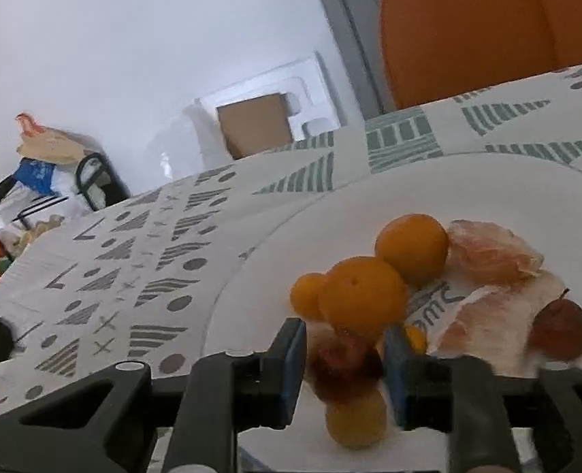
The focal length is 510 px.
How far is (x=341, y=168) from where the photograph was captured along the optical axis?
40.6 cm

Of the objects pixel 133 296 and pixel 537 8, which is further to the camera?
pixel 537 8

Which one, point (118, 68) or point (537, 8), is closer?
point (537, 8)

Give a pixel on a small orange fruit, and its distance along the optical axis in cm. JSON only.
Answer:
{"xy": [308, 294], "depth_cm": 26.5}

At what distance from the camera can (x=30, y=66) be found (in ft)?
5.829

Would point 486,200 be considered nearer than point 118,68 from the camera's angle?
Yes

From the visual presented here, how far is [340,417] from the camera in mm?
179

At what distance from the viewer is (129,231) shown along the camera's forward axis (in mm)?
485

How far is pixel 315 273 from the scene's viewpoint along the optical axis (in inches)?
11.10

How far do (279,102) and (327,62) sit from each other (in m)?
0.213

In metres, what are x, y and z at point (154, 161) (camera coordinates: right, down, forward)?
(-0.487, -0.261, 1.756)

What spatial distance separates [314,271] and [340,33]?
1457mm

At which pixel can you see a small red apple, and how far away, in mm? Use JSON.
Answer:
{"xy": [560, 329], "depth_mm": 181}

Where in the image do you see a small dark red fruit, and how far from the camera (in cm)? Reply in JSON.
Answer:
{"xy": [342, 365], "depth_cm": 12.0}

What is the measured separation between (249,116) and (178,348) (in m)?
1.501

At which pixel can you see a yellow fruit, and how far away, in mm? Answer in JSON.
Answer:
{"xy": [357, 419], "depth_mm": 176}

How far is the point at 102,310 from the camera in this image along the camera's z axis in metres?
0.370

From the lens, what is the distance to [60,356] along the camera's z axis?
347 millimetres

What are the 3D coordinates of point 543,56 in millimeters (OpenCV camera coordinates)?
(348, -250, 614)

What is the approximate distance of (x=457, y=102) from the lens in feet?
1.408

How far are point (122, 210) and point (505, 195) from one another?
0.418m
